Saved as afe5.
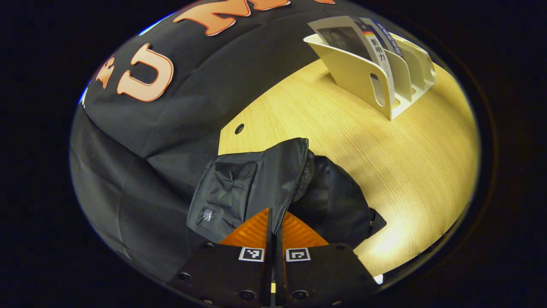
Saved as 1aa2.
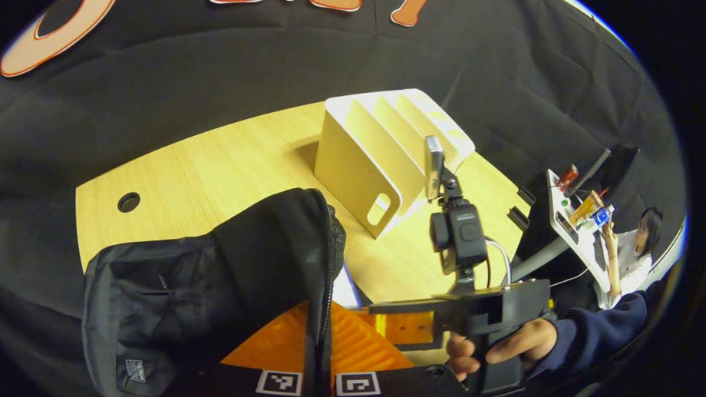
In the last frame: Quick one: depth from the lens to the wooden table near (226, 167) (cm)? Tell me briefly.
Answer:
About 50.4 centimeters from the camera.
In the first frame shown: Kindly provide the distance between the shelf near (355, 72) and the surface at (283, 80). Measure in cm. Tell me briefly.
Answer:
About 43.8 centimeters, straight-line.
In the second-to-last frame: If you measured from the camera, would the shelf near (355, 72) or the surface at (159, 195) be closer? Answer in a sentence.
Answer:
The shelf near (355, 72) is the nearer one.
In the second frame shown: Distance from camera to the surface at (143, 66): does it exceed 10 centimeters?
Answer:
Yes.
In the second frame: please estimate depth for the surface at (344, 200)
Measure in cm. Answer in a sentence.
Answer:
It's roughly 51.3 centimeters from the lens.
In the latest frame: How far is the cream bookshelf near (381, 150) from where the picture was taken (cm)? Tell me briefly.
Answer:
Looks like 48.1 centimeters.
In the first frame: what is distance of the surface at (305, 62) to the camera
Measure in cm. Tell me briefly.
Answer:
Roughly 48.4 centimeters from the viewpoint.
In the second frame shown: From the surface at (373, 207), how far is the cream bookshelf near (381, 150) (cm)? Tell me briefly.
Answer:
Straight line: 12.9 centimeters.
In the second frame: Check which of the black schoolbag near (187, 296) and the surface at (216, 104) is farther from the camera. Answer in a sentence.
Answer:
That would be the surface at (216, 104).
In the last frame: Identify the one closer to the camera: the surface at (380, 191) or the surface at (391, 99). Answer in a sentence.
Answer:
The surface at (380, 191) is closest.
